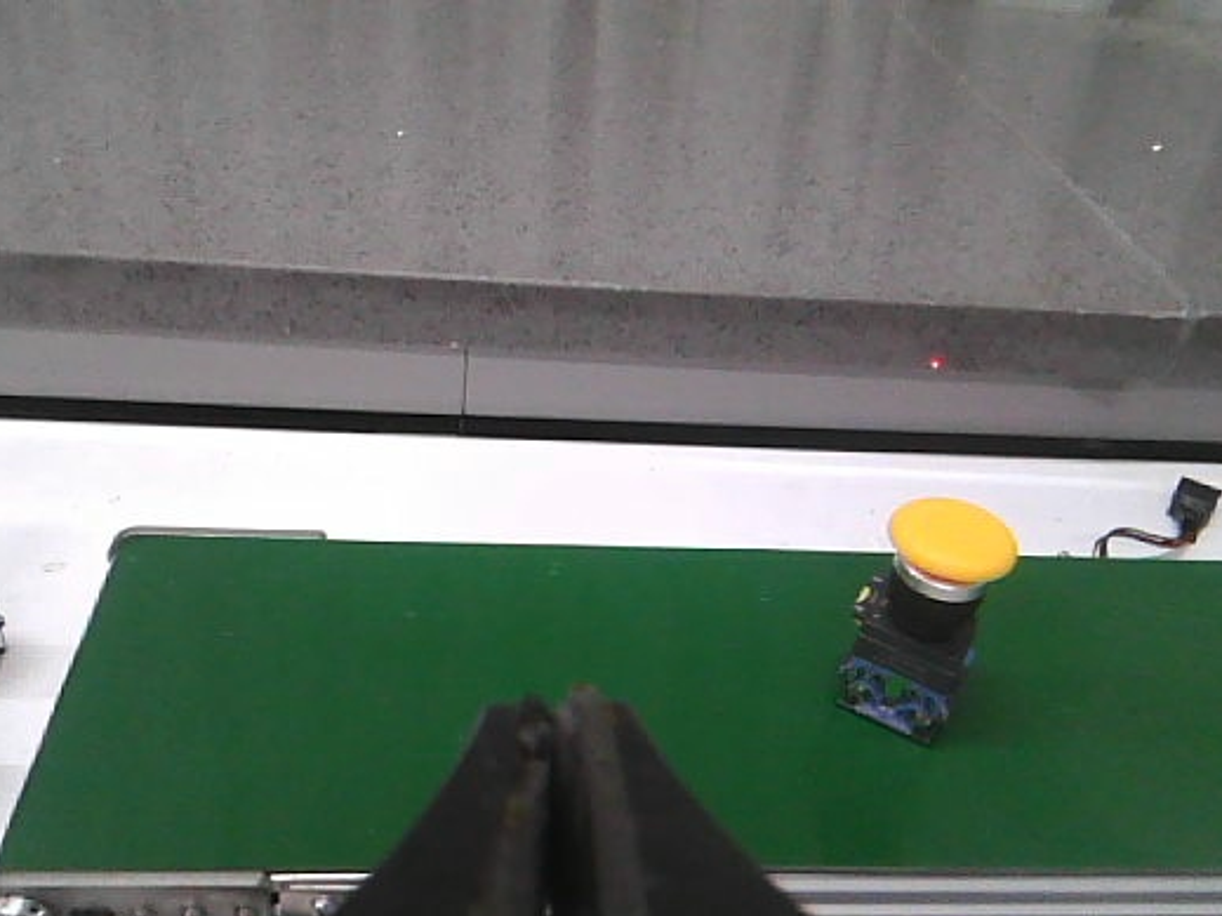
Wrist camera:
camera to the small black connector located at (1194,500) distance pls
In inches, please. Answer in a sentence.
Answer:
The camera is separated from the small black connector located at (1194,500) by 24.1 in.
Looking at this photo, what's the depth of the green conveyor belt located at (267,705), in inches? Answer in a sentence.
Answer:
The z-distance from the camera to the green conveyor belt located at (267,705) is 14.9 in.
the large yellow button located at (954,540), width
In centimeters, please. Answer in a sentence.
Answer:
Width-wise, the large yellow button located at (954,540) comes in at 3.8 cm.
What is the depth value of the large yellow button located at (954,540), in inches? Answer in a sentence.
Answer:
Measured from the camera, the large yellow button located at (954,540) is 14.3 in away.
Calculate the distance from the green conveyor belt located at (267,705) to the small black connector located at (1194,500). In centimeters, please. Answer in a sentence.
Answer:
Measured point to point, the green conveyor belt located at (267,705) and the small black connector located at (1194,500) are 49.4 cm apart.
